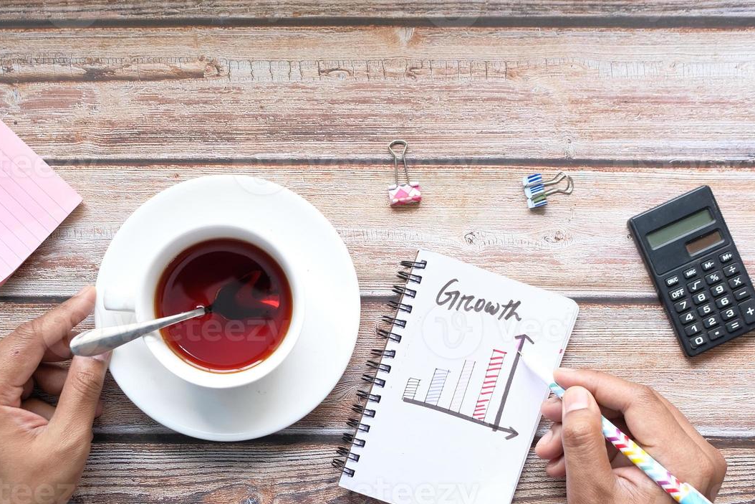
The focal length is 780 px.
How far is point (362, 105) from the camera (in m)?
0.475
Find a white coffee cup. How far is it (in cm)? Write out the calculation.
Pixel: (148, 283)
Opposite edges: (98, 292), (302, 321)
Apparent span = √((302 - 98)² + (321 - 292)²) = 206 px
Actual span ≈ 10.4 cm
Distance from the camera = focal length · actual span / apparent span = 780 · 10.4 / 206 = 39.4 cm
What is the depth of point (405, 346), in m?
0.464
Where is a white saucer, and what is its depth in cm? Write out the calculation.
Pixel: (311, 343)
Opposite edges: (239, 177), (239, 438)
Apparent span = 438 - 177 = 261 px
Actual span ≈ 14.1 cm
Distance from the camera = focal length · actual span / apparent span = 780 · 14.1 / 261 = 42.1 cm
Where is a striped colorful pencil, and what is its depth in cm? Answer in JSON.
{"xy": [662, 476], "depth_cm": 39.9}
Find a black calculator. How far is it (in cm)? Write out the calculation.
Pixel: (698, 272)
Opposite edges: (667, 202), (728, 339)
Apparent span = √((728 - 667)² + (339 - 202)²) = 150 px
Actual span ≈ 8.8 cm
Distance from the camera = focal length · actual span / apparent span = 780 · 8.8 / 150 = 45.8 cm
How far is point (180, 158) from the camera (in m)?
0.475
